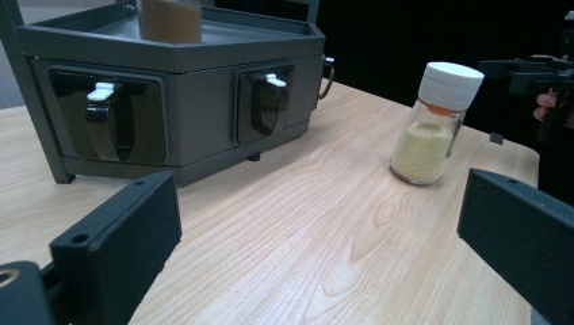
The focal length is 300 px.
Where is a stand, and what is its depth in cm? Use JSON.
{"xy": [196, 102], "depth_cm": 28.0}
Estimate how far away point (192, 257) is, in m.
0.244
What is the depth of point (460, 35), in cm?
76.3
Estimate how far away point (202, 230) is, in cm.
27.2
